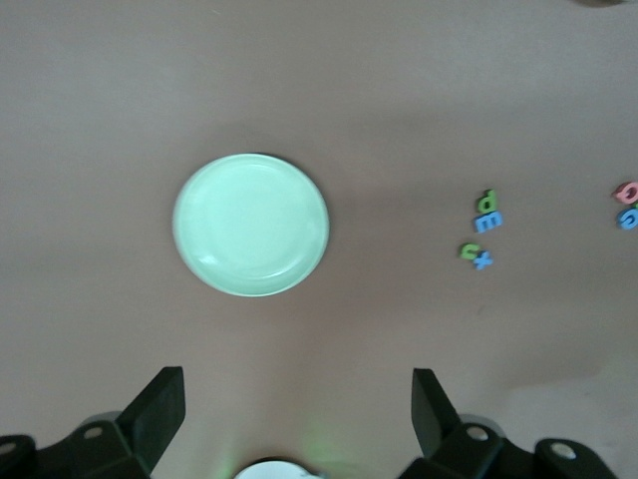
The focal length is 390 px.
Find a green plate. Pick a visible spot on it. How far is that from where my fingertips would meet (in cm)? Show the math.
Where the fingertips would meet: pixel (297, 390), depth ≈ 16.4 cm
Green plate: pixel (251, 227), depth ≈ 53.8 cm
Ahead = object depth − fingertip depth = 53.8 − 16.4 = 37.4 cm
Right of the fingertips ≈ -8.8 cm
Down from the fingertips ≈ -8.6 cm
Straight-line distance = √(ahead² + right² + down²) = √(37.4² + (-8.8)² + (-8.6)²) = 39.4 cm
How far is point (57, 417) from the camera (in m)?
0.617
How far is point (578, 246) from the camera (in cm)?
61.0
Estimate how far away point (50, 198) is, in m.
0.502
